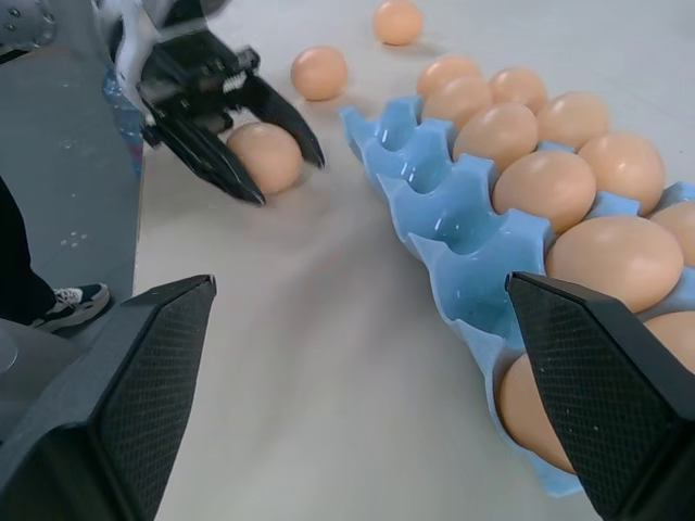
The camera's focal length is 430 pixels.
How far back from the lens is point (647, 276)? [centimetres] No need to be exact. 15 cm.
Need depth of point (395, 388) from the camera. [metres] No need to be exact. 0.17 m.
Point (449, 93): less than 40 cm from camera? Yes.
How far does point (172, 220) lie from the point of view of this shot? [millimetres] 243 mm.
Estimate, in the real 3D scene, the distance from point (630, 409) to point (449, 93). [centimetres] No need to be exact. 23 cm.
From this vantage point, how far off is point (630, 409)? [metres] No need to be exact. 0.06 m.
